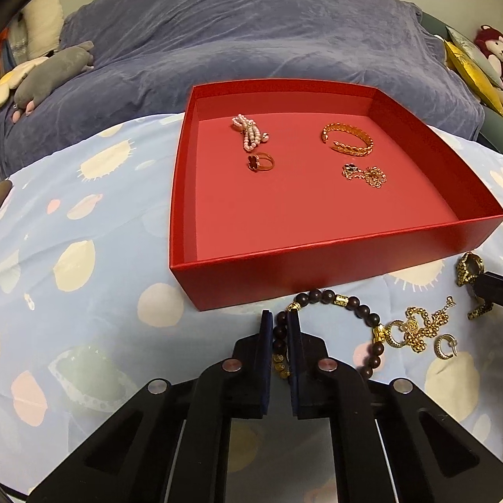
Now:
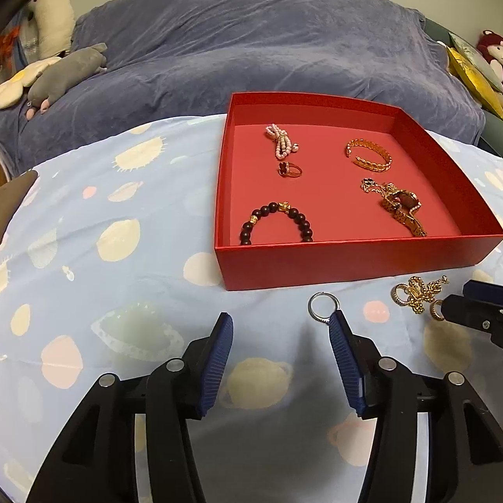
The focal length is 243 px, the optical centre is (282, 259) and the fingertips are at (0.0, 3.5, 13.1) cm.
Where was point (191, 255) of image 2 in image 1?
[147, 286]
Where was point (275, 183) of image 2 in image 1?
[245, 178]
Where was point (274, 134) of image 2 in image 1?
[241, 125]
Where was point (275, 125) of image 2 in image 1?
[241, 116]
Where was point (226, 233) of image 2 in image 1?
[188, 245]
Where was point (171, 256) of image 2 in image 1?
[126, 286]
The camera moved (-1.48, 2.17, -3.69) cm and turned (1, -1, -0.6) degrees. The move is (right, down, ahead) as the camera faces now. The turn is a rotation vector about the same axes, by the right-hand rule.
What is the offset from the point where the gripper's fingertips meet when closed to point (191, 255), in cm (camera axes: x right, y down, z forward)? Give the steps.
Same point in image 1: (147, 286)
Lens distortion: too large to triangulate
Depth by eye ≈ 17.1 cm
Right of the camera ≈ -6.8 cm
Down from the camera ≈ -0.2 cm
From the fingertips = (right, down, depth) - fingertips = (-6.8, -0.2, 17.1) - (0.0, 3.5, 13.1) = (-6.8, -3.7, 4.0) cm
Between the fingers? no
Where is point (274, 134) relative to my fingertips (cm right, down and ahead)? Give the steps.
Same point in image 1: (241, 125)
Lens distortion: too large to triangulate
Depth by eye ≈ 26.1 cm
Right of the camera ≈ -0.9 cm
Down from the camera ≈ -14.8 cm
From the fingertips = (right, down, depth) - fingertips = (-0.9, -14.8, 26.1) - (0.0, 3.5, 13.1) = (-0.9, -18.3, 13.0) cm
Between the fingers? no
